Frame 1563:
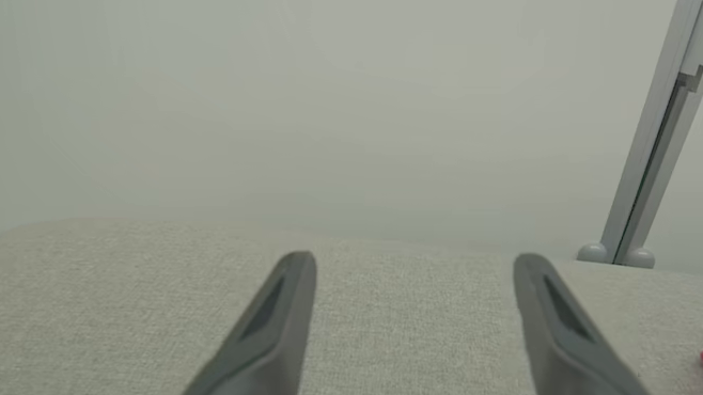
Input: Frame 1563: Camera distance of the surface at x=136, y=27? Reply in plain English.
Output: Close to 702 millimeters.
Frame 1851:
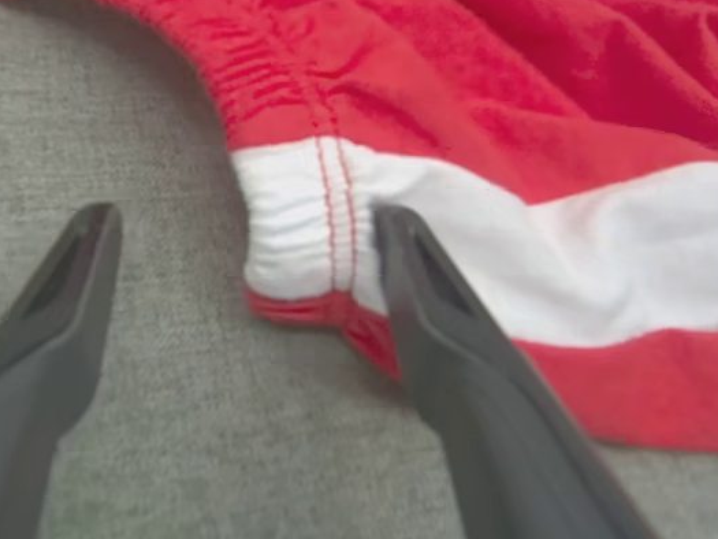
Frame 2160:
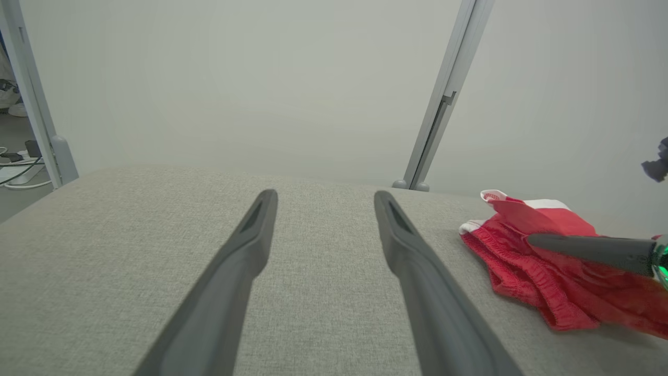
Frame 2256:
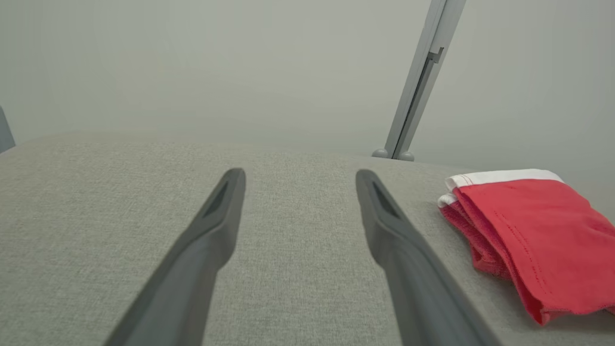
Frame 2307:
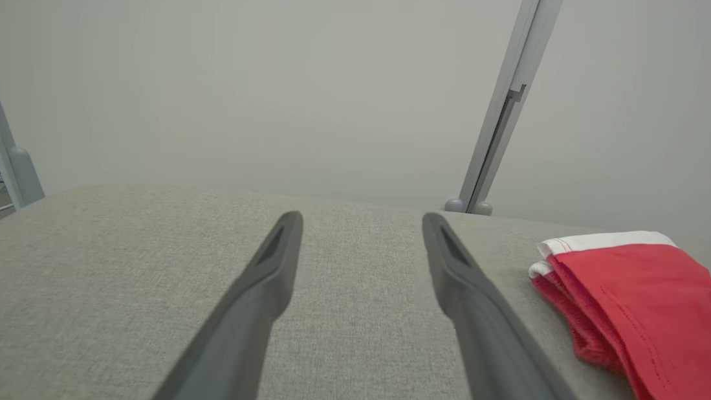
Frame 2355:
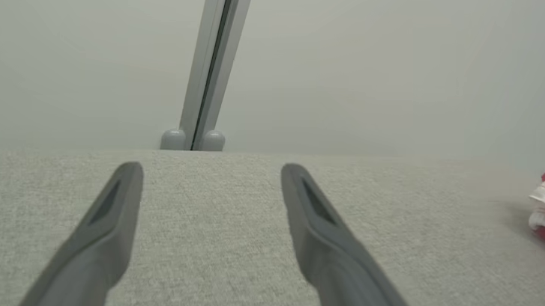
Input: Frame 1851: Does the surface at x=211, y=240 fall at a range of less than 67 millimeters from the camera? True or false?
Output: False
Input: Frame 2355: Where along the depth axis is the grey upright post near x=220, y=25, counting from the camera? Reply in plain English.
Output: Around 547 millimeters.
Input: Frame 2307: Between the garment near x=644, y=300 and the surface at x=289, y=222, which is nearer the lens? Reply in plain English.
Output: The nearer one is the surface at x=289, y=222.
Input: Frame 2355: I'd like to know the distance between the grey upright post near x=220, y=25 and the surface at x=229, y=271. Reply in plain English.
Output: That's roughly 442 millimeters.
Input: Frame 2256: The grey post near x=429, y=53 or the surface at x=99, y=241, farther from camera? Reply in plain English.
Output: The grey post near x=429, y=53 lies farther out.
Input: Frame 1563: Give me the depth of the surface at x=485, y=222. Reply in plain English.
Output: It's about 721 millimeters away.
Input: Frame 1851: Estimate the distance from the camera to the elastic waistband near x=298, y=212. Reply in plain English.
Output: It's about 101 millimeters away.
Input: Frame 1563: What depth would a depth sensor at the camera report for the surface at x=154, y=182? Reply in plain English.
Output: 789 millimeters.
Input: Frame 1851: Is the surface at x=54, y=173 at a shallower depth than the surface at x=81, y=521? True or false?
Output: False
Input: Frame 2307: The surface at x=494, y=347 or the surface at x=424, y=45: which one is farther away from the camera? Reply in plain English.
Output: The more distant is the surface at x=424, y=45.
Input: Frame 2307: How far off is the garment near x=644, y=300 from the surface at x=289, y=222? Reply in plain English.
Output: Estimated: 254 millimeters.
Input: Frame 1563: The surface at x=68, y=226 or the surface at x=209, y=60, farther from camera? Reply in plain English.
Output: The surface at x=209, y=60 is farther.
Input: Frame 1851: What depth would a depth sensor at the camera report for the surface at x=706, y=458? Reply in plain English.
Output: It's about 141 millimeters away.
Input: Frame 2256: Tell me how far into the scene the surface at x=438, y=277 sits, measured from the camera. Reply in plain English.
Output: 65 millimeters or so.
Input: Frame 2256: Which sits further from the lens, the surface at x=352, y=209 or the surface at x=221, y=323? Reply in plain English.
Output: The farther one is the surface at x=352, y=209.
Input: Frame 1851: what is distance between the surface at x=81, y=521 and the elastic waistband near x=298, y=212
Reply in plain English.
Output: Close to 54 millimeters.
